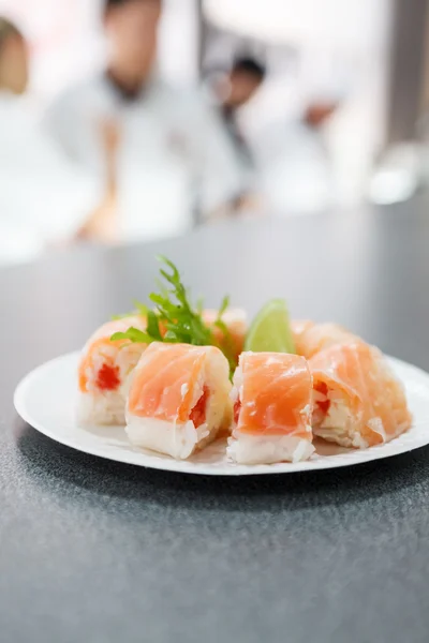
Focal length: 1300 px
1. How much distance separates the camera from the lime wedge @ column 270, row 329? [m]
approximately 0.599 meters
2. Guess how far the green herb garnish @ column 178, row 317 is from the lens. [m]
approximately 0.588 meters
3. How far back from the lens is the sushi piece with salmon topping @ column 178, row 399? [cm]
approximately 53.4 centimeters
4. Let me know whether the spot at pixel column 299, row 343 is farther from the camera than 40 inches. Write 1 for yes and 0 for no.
0
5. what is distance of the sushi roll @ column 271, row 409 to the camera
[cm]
approximately 52.9 centimeters
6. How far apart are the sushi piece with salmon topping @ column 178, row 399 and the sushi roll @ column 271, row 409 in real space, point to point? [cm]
approximately 3.9 centimeters
